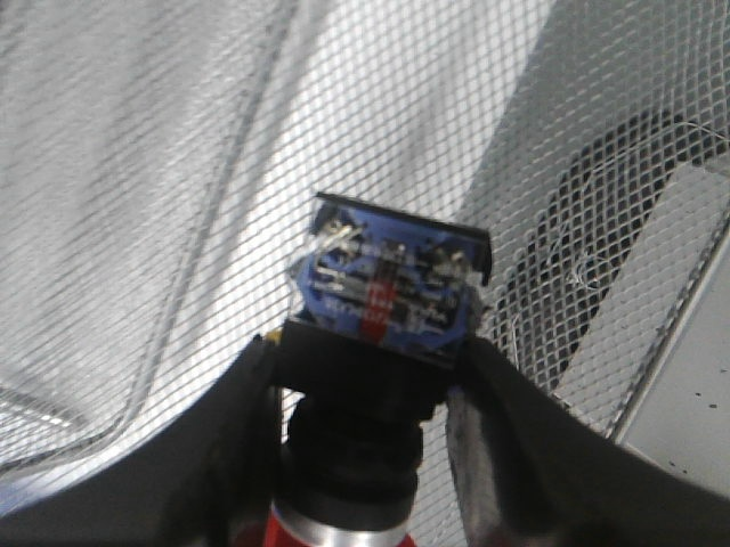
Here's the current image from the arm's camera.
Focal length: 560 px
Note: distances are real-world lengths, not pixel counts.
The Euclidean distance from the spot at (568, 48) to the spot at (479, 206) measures 7.6 cm.
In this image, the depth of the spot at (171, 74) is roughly 23.9 cm.
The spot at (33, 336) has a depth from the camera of 26.9 cm.
